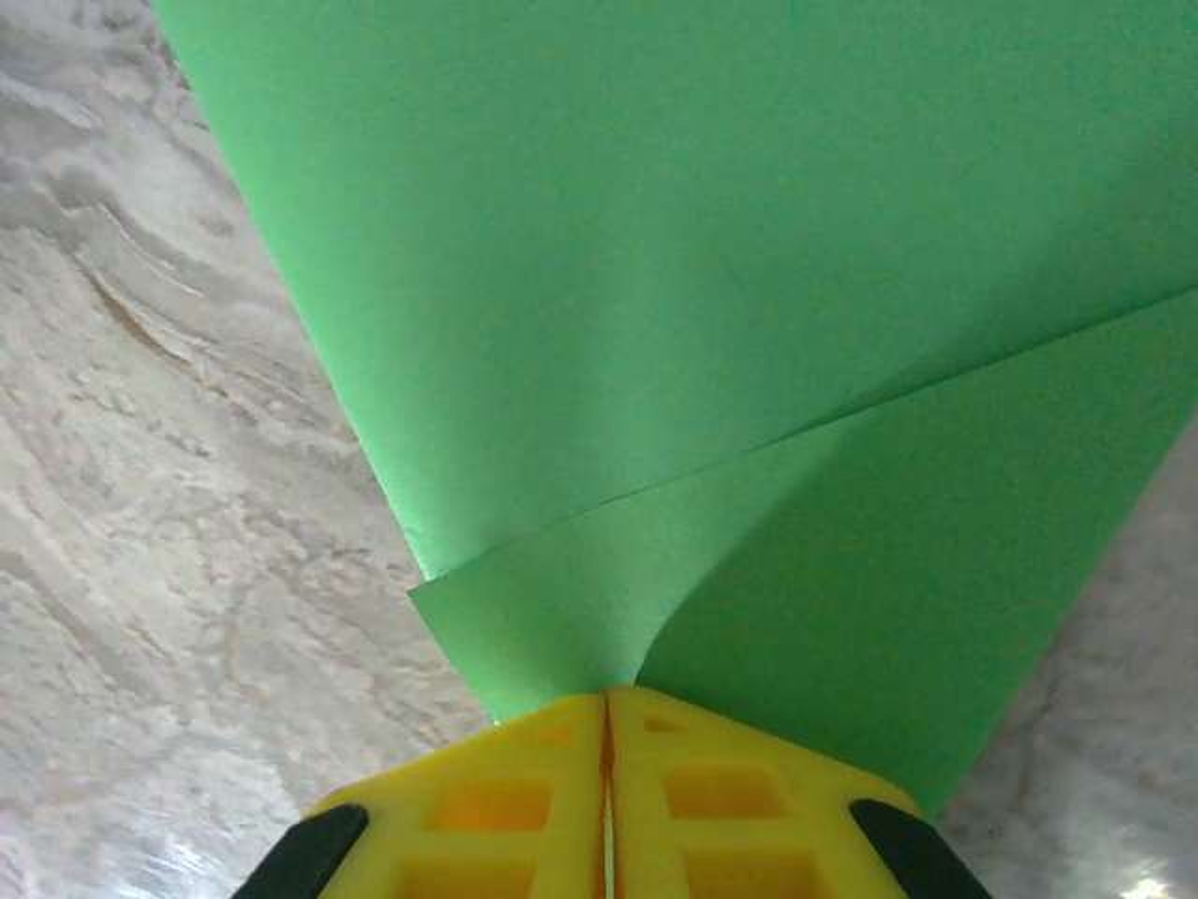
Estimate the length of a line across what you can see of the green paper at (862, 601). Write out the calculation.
Physical size ≈ 4.5 cm
Edges: (802, 435), (938, 808)
Size in pixels = √((938 - 802)² + (808 - 435)²) = 397 px
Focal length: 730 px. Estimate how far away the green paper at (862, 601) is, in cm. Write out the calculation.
Depth = focal length · physical size / size in pixels = 730 · 4.5 / 397 = 8.3 cm
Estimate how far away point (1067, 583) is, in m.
0.07
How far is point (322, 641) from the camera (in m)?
0.11
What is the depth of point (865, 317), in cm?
7.5
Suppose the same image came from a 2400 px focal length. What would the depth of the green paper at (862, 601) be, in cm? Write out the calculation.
Depth = focal length · physical size / size in pixels = 2400 · 4.5 / 397 = 27.2 cm
